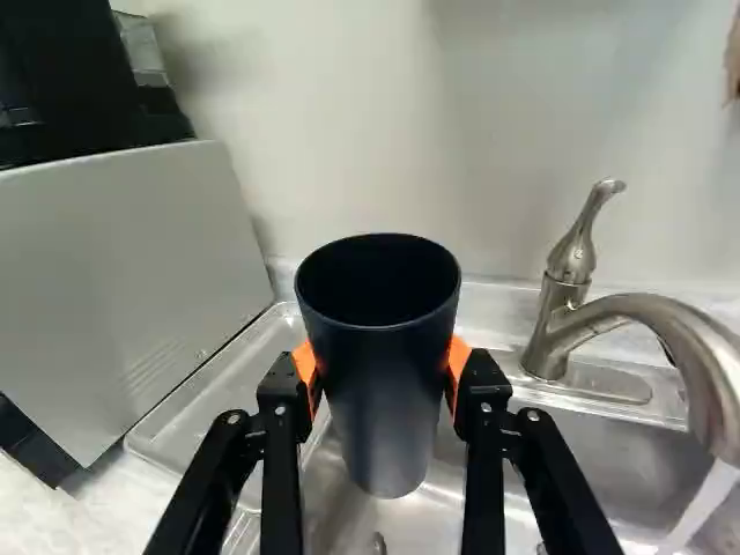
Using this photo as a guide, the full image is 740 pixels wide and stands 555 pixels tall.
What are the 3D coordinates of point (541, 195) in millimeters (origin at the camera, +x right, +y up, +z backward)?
(226, 129, -384)

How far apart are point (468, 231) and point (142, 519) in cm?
53.2

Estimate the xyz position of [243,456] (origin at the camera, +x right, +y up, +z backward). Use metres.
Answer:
(-0.056, -0.069, -0.113)

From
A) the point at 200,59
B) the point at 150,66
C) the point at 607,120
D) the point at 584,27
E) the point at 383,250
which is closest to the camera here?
the point at 383,250

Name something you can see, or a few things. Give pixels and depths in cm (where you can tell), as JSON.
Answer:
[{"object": "shallow tray", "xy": [174, 422], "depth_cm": 37.2}, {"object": "dark cup", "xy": [387, 405]}]

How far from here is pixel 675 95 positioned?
0.957 ft

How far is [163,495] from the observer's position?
29.4 cm

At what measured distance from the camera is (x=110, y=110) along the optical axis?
303mm

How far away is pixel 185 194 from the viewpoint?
1.212 ft

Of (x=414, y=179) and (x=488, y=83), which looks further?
(x=414, y=179)

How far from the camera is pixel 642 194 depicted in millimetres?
347

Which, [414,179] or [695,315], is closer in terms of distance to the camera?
[695,315]

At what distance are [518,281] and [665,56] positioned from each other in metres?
0.304

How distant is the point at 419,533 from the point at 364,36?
70.9cm

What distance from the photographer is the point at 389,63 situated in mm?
363

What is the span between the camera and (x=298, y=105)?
0.426 m

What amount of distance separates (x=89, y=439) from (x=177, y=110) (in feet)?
1.423

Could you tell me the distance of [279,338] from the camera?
0.527m
